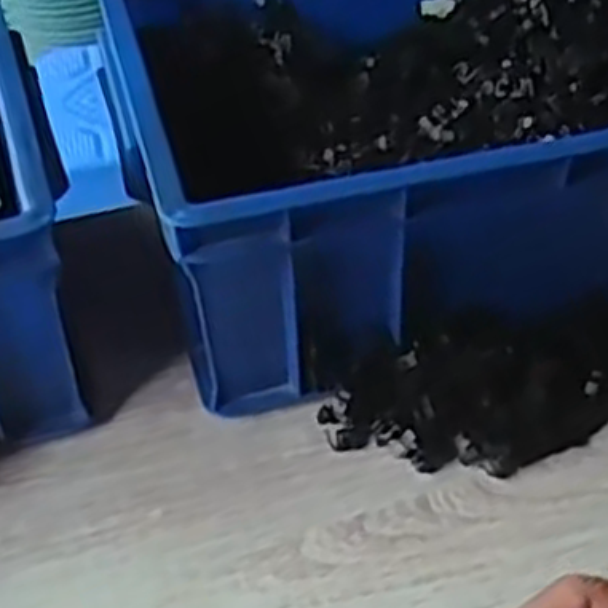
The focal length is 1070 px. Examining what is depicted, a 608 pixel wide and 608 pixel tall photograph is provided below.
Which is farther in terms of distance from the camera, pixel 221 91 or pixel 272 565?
pixel 221 91

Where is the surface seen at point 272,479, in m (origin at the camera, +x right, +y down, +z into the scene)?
(-0.014, 0.080, 0.487)

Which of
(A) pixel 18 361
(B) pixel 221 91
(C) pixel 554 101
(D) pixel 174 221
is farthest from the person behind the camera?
(B) pixel 221 91

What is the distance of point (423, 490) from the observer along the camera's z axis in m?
0.476

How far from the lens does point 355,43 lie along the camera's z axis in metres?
0.645

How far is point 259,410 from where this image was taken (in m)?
0.513

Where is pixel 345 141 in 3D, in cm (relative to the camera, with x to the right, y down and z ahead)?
(2.1, -8.3, 55.2)

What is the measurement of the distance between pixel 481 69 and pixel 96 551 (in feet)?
1.126

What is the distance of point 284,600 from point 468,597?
0.076 metres

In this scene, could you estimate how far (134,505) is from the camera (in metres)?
0.478

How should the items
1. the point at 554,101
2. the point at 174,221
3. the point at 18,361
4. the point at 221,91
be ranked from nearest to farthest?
the point at 174,221 → the point at 18,361 → the point at 554,101 → the point at 221,91

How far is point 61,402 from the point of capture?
49.6cm

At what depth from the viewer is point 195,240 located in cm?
43.5

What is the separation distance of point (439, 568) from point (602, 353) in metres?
0.139

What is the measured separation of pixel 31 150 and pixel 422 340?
0.624 feet

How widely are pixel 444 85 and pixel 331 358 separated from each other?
0.693 feet

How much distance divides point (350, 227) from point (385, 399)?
0.303ft

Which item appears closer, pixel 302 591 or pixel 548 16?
pixel 302 591

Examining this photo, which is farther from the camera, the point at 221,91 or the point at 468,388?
the point at 221,91

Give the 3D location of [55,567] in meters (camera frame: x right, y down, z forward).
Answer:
(-0.105, 0.111, 0.457)

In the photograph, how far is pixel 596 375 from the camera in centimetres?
49.2

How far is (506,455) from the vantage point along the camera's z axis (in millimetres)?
475

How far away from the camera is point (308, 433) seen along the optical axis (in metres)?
0.506
